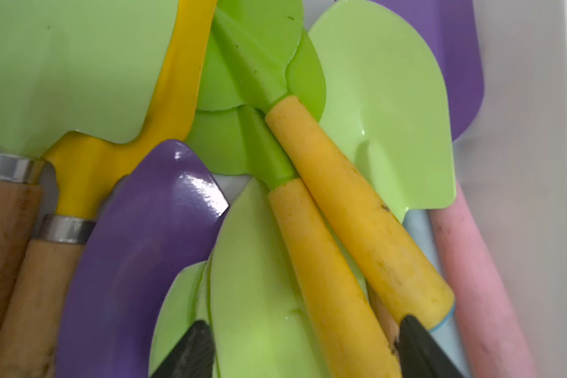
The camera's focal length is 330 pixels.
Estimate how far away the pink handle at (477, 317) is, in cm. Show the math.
Actual size ~ 2.3 cm
Edges: (457, 326), (511, 305)
Size in the image = sqrt((511 - 457)**2 + (326 - 305)**2) = 58 px
Distance from the camera = focal length * actual size / size in the image = 330 * 2.3 / 58 = 13.1 cm
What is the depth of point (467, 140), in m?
0.172
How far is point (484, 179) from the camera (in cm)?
16.3
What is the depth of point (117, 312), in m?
0.111
